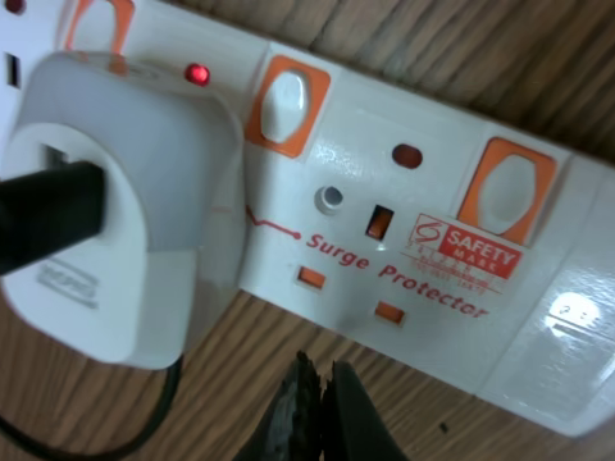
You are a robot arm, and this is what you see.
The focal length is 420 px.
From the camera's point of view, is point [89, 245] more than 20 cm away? No.
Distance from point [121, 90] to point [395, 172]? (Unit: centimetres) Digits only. 5.7
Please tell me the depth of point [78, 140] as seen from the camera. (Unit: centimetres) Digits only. 7.5
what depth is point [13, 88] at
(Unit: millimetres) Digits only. 120
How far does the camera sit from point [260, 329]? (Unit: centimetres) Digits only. 15.5
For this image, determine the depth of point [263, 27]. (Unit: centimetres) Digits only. 11.6
